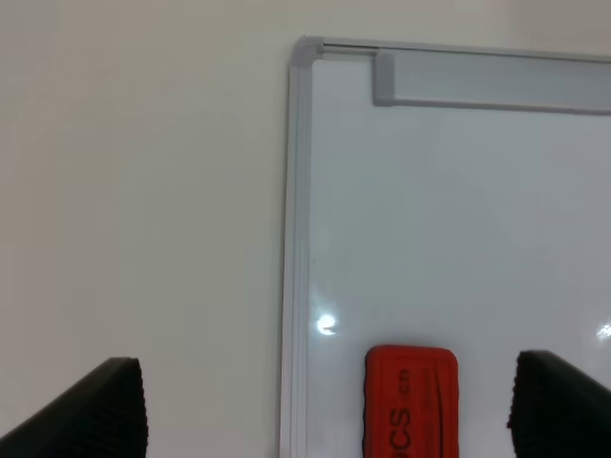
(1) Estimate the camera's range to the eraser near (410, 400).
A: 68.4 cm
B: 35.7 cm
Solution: B
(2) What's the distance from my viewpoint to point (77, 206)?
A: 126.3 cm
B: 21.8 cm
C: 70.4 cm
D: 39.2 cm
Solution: D
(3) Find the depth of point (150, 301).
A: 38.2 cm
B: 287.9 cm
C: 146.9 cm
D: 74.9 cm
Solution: A
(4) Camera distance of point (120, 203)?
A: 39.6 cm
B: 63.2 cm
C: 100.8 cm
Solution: A
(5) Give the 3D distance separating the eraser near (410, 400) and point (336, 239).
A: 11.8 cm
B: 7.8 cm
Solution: A
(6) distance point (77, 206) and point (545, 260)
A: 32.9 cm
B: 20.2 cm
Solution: A
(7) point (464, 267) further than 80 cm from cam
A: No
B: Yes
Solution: A
